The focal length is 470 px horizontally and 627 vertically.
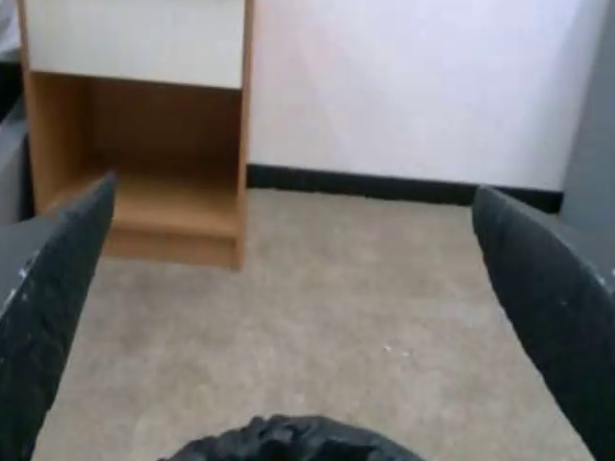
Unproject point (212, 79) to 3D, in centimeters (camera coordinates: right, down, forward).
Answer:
(-16.3, -19.4, 78.0)

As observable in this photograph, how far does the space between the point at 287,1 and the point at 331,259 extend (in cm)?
45.8

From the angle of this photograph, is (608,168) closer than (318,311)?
No

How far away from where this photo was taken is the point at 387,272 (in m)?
0.976

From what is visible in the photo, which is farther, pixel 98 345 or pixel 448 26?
pixel 448 26

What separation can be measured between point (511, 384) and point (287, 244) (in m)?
0.455

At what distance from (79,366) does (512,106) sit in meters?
1.059

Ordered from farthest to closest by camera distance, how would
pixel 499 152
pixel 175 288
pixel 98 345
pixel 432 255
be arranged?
pixel 499 152 → pixel 432 255 → pixel 175 288 → pixel 98 345

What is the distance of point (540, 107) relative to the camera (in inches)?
47.25

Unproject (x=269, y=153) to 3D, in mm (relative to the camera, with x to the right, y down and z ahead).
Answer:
(-97, -146, 1175)

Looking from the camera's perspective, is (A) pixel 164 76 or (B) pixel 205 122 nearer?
(A) pixel 164 76

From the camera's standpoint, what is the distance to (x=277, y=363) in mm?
735

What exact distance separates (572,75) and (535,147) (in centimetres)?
14.8

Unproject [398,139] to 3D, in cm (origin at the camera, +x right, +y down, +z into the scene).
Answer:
(22.3, -17.2, 119.2)

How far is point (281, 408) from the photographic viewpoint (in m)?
0.672

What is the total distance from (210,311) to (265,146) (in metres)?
0.454

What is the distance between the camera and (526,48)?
115.1 centimetres

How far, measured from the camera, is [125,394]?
64.0 cm

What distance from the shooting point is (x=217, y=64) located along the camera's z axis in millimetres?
771

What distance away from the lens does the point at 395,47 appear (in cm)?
112.2

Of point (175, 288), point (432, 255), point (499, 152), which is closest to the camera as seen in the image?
point (175, 288)

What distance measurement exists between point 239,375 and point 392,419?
0.226 meters

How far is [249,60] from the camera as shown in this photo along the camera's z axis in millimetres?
780
